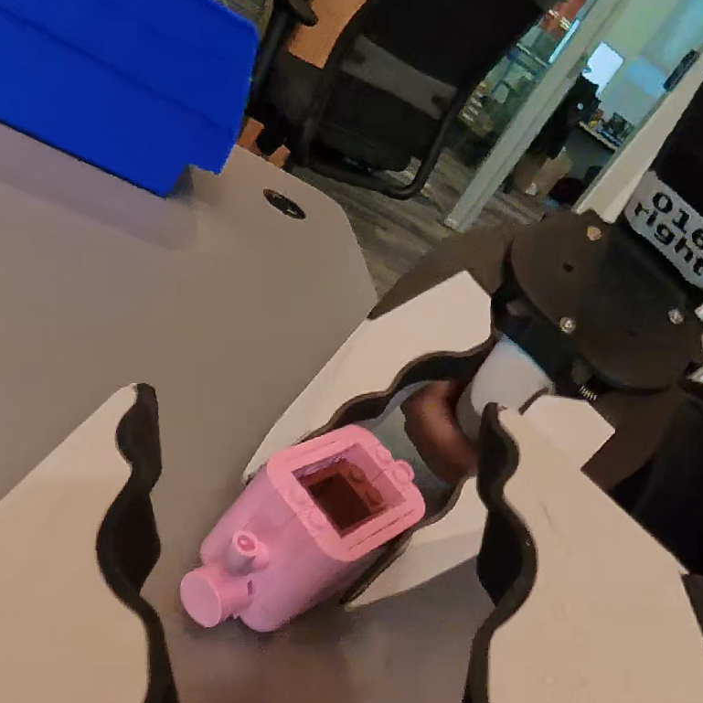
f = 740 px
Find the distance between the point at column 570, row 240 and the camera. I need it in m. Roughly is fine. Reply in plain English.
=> Its depth is about 0.26 m.
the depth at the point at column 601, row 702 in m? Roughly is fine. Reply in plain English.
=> Around 0.07 m.
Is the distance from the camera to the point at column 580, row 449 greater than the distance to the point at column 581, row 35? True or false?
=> false
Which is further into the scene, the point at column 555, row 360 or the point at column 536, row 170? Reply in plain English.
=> The point at column 536, row 170 is further away.
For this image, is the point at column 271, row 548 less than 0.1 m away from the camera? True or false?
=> false
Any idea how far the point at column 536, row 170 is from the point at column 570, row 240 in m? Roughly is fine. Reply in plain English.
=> Just about 5.29 m.
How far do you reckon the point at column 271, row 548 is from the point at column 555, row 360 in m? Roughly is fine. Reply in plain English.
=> Approximately 0.12 m.
